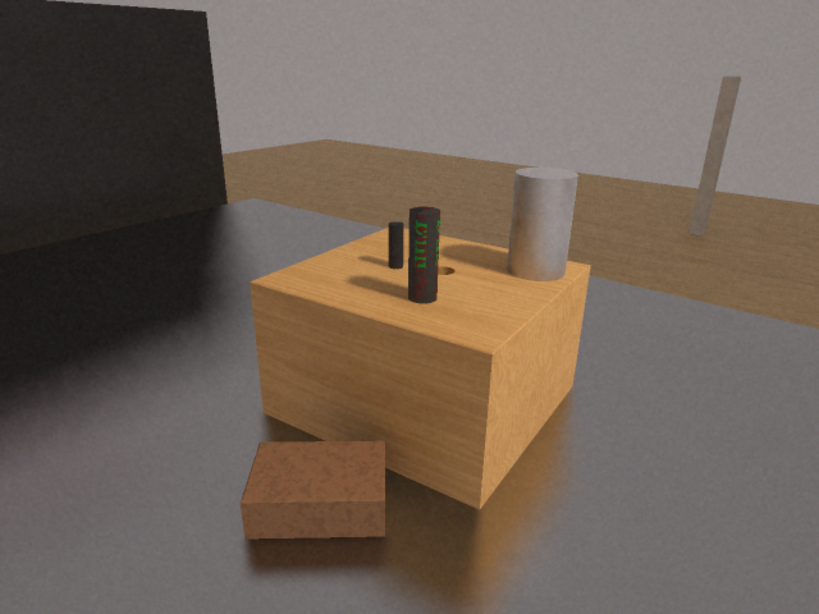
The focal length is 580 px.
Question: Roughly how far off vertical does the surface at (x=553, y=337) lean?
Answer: 0 deg

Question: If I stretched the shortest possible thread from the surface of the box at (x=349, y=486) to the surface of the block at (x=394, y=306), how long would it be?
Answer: 4 mm

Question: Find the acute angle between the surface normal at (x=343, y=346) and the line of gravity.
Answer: 90 deg

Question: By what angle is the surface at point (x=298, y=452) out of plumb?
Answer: 90 deg

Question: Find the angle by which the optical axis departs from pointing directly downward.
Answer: 66 deg

